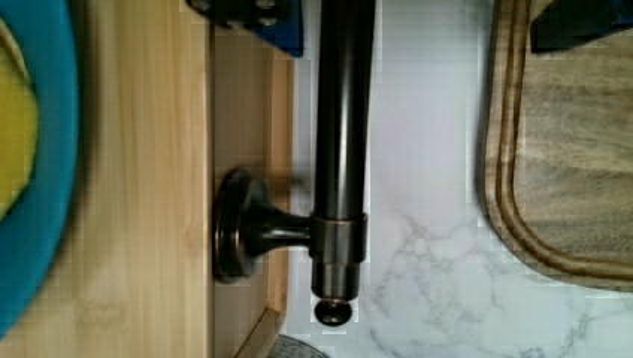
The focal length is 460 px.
estimated depth of the spot at pixel <163, 23> ... 145 mm
estimated depth of the spot at pixel <608, 228> ... 242 mm
estimated depth of the spot at pixel <397, 242> ... 278 mm
